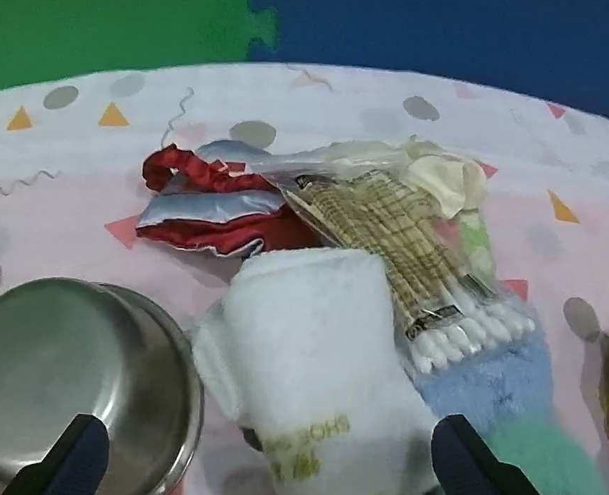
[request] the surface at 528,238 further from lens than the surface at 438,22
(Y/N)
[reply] N
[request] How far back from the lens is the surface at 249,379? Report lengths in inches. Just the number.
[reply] 4.6
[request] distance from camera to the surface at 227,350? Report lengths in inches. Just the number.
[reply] 5.0
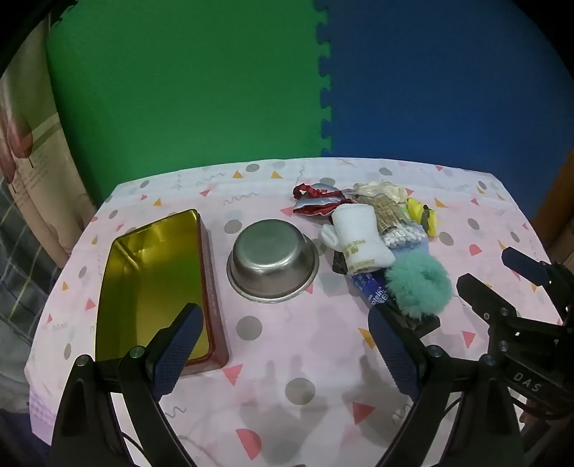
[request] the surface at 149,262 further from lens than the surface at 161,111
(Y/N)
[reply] N
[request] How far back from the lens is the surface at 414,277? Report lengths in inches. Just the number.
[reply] 7.6
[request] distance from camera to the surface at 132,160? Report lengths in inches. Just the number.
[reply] 19.1
